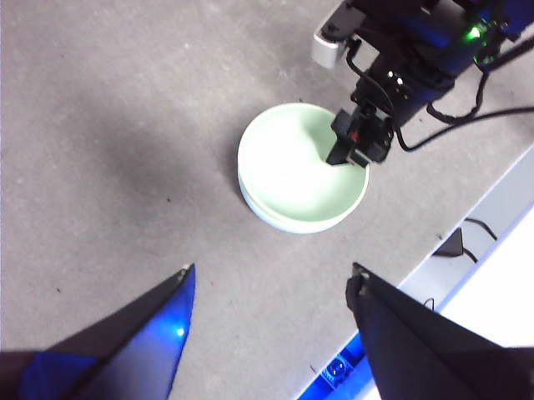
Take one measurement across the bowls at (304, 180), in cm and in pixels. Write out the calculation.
Actual size ≈ 14.7 cm
Edge pixels: (260, 113), (334, 225)
Size in the image = √((334 - 260)² + (225 - 113)²) = 134 px
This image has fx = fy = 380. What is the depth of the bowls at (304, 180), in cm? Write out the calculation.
Distance = focal length × actual size / size in the image = 380 × 14.7 / 134 = 41.7 cm
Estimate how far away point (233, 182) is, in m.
0.463
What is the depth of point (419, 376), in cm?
8.5
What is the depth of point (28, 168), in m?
0.439
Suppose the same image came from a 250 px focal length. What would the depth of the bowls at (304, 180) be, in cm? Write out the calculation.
Distance = focal length × actual size / size in the image = 250 × 14.7 / 134 = 27.4 cm
